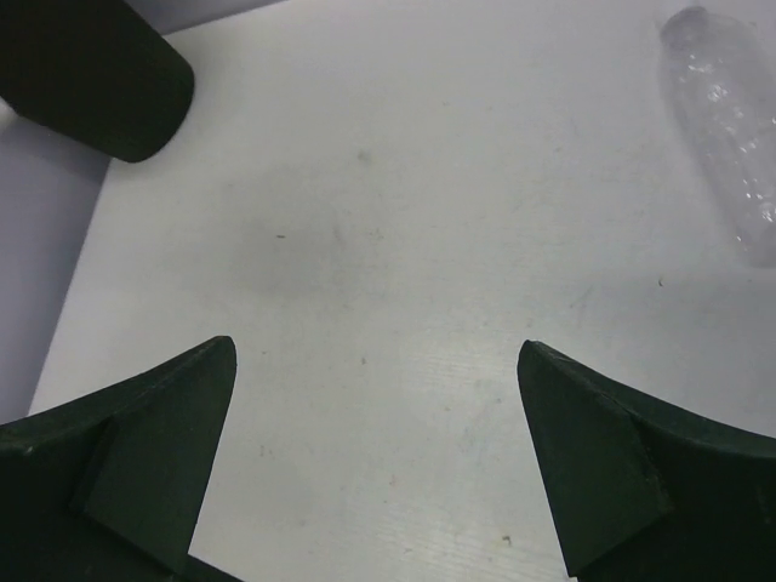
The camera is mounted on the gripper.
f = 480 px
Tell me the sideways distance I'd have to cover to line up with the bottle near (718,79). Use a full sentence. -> The lateral offset of the bottle near (718,79) from the gripper fingertips is 26.4 cm to the right.
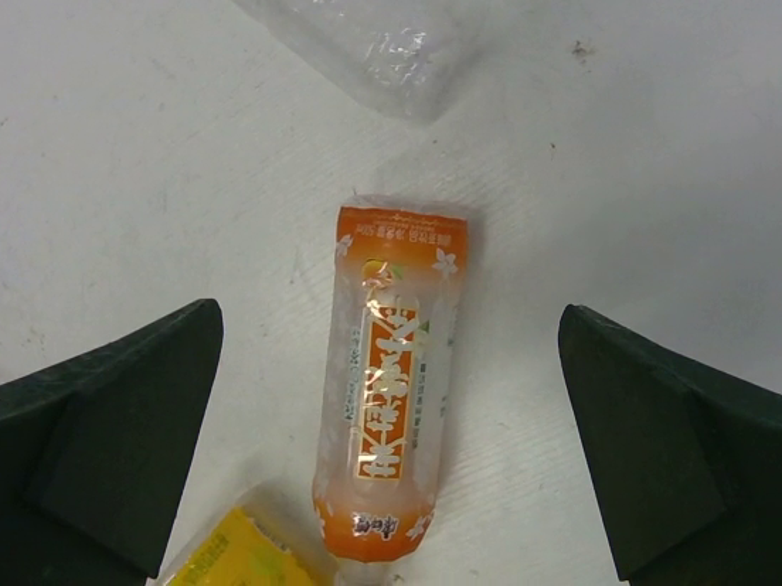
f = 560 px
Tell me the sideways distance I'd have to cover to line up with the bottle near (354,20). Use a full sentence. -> The lateral offset of the bottle near (354,20) from the gripper fingertips is 2.4 cm to the left.
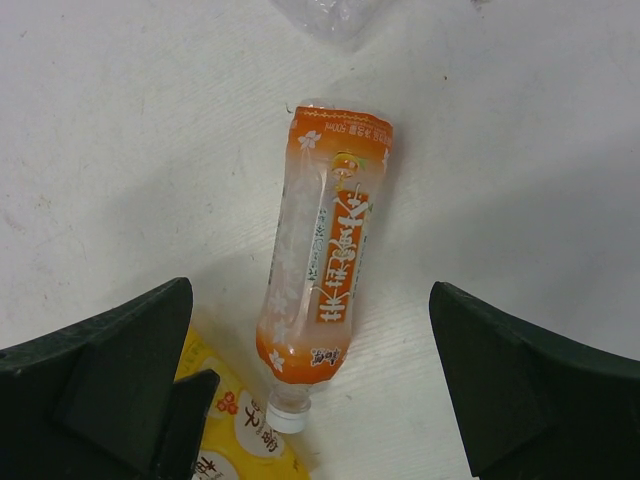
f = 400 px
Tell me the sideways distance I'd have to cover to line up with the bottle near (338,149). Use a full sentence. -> The lateral offset of the bottle near (338,149) from the gripper fingertips is 1.4 cm to the right.
